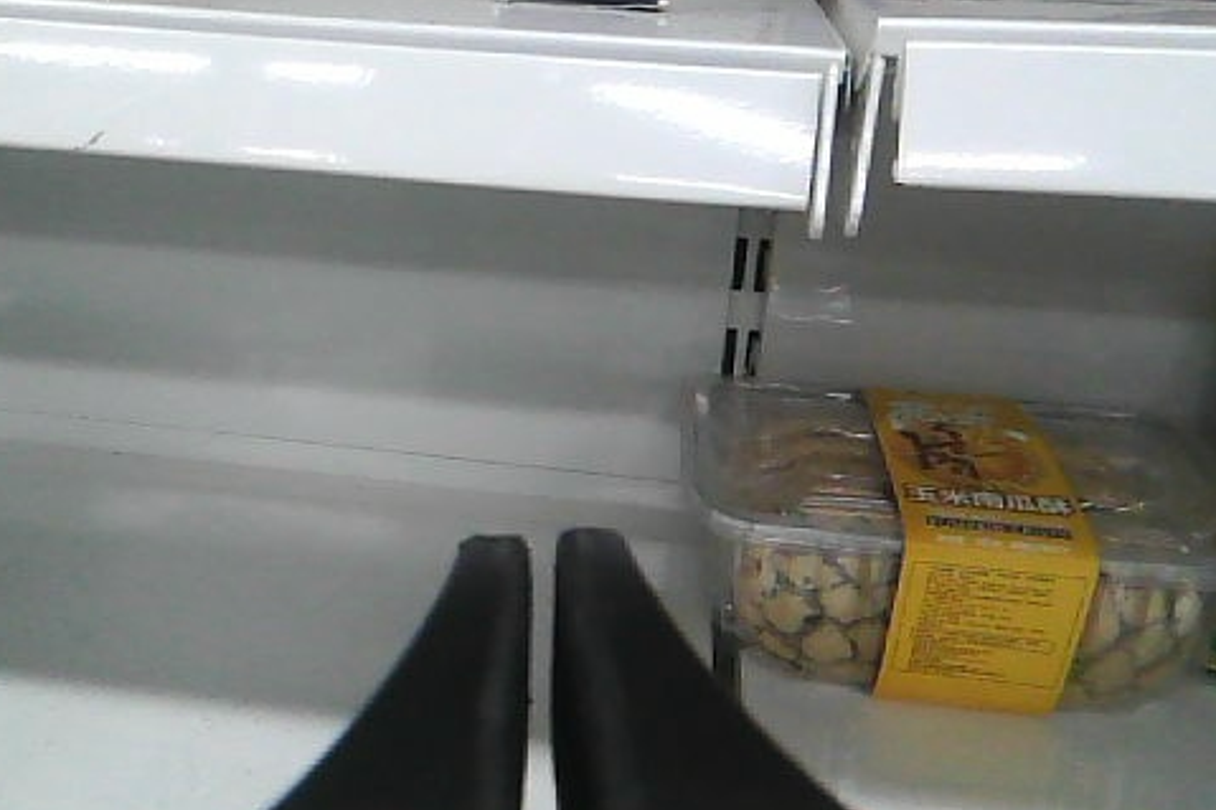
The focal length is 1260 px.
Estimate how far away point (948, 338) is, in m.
0.633
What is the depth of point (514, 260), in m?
0.654
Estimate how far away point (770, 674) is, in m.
0.552
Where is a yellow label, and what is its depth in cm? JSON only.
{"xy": [1001, 554], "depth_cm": 48.8}
